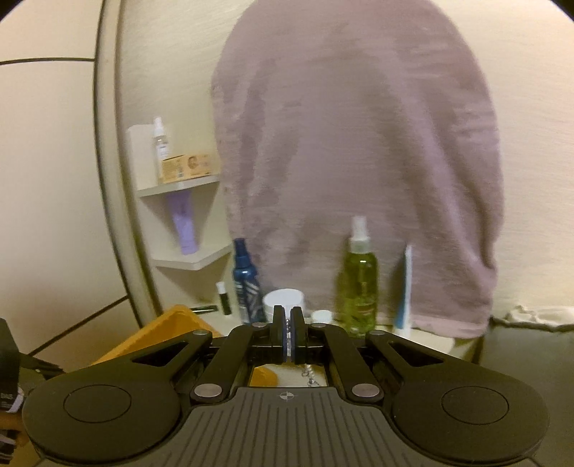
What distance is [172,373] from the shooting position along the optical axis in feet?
0.198

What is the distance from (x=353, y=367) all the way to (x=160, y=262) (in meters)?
0.445

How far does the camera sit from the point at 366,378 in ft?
0.197

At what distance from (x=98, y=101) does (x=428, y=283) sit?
80.1cm

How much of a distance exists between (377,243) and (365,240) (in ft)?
0.110

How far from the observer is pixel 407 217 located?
0.338m

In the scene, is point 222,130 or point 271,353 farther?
point 222,130

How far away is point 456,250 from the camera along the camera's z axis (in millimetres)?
316

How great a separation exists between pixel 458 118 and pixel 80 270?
766 millimetres

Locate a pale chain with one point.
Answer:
(309, 374)

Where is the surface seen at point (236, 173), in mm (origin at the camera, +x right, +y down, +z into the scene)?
(-79, -119, 425)

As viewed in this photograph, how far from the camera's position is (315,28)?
30.4 centimetres

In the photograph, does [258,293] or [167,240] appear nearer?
[258,293]

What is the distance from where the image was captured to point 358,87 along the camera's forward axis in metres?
0.309

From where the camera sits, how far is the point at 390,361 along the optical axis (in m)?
0.067

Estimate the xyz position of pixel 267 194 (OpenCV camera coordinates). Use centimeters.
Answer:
(-2.7, -8.1, 41.2)

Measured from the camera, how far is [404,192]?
328 millimetres

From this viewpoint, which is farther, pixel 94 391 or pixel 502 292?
pixel 502 292
